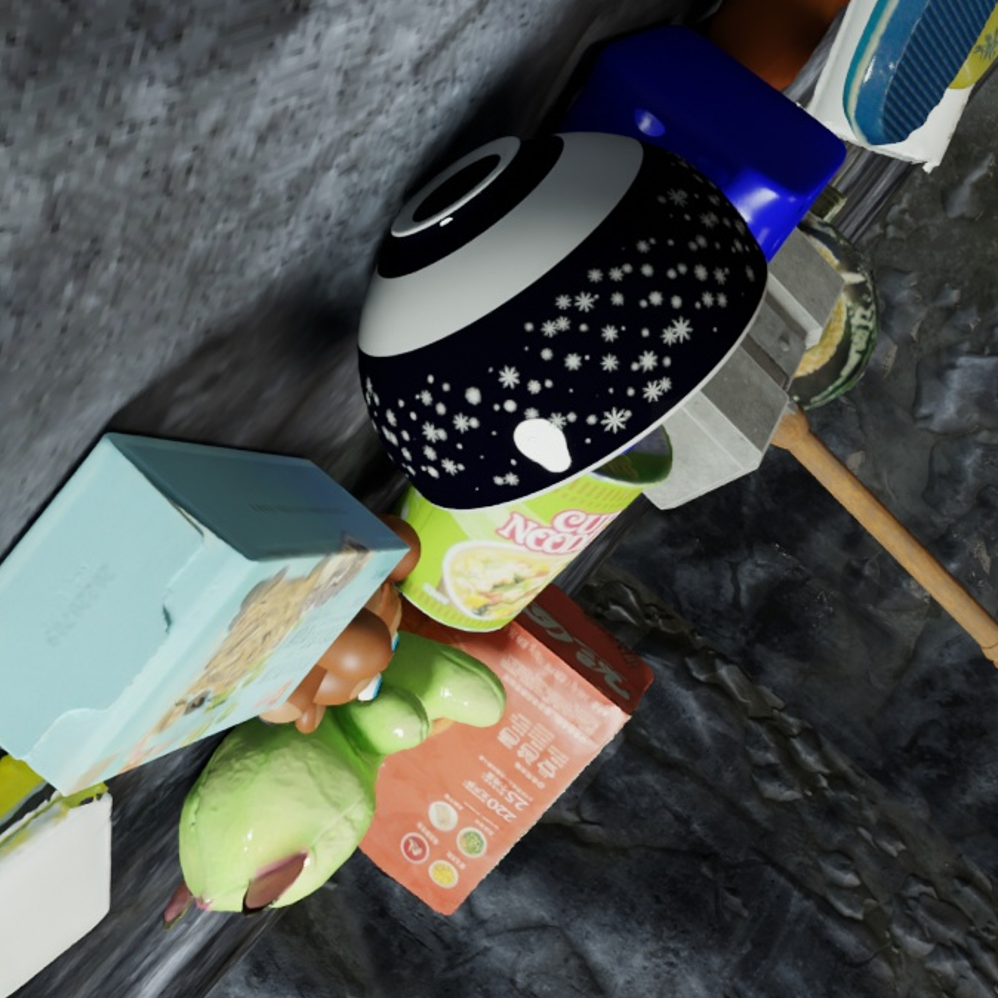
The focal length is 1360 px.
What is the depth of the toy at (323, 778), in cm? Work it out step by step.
Opposite edges: (165, 917), (458, 648)
Physical size ≈ 21.9 cm
Apparent size = √((458 - 165)² + (917 - 648)²) = 398 px
Depth = focal length × physical size / apparent size = 1360 × 21.9 / 398 = 74.8 cm
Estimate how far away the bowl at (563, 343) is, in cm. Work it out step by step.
Opposite edges: (361, 312), (757, 310)
Physical size ≈ 11.1 cm
Apparent size = √((757 - 361)² + (312 - 310)²) = 396 px
Depth = focal length × physical size / apparent size = 1360 × 11.1 / 396 = 38.1 cm
